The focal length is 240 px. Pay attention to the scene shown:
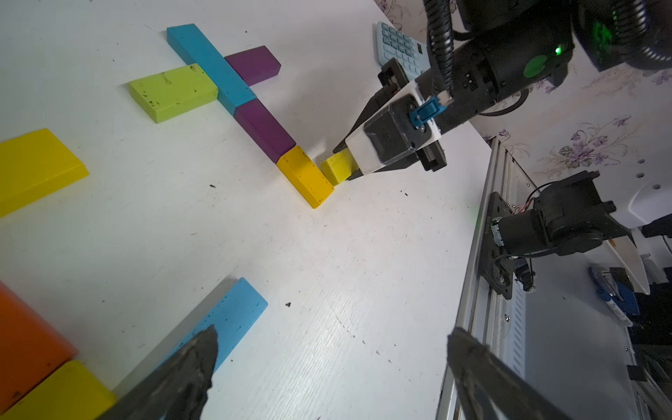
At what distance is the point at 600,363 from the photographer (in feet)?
1.543

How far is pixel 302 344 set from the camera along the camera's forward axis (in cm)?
19.6

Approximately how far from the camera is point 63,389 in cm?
11.7

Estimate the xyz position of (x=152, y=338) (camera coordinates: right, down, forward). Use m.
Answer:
(-0.115, 0.079, 0.151)

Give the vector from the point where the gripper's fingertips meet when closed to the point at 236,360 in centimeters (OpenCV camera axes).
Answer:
(-6.9, 5.3, 7.4)

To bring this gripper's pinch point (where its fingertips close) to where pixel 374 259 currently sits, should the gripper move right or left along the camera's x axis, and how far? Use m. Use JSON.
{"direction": "right", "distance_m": 0.048}

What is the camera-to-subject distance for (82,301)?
141 millimetres

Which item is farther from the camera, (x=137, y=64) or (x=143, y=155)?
(x=137, y=64)

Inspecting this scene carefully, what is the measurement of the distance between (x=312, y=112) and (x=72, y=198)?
0.752 ft

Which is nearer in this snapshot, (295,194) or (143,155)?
(143,155)

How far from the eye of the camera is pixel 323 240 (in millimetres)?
241

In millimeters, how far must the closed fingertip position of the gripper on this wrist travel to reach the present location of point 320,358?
125

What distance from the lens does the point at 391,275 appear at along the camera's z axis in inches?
10.65

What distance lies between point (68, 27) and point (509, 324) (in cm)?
58.7

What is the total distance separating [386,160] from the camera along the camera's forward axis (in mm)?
184

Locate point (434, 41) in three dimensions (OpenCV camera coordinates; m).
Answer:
(0.052, -0.079, 0.120)

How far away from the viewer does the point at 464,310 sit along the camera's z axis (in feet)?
1.032

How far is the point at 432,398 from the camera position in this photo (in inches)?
9.57

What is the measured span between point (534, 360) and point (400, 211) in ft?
0.985

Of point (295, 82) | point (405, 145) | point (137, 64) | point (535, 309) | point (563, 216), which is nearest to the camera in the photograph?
point (405, 145)

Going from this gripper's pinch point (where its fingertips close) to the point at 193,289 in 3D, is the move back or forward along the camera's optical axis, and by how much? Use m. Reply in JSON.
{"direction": "forward", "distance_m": 0.075}

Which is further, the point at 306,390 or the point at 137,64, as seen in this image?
the point at 137,64

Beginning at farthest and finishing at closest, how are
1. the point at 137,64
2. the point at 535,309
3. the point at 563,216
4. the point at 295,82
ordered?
the point at 535,309 → the point at 563,216 → the point at 295,82 → the point at 137,64

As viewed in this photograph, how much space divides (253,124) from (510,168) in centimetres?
62.9

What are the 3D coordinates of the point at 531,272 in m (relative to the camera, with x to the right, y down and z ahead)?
(0.362, 0.111, 0.427)

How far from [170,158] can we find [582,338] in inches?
28.99

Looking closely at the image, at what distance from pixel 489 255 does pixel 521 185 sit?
322 mm
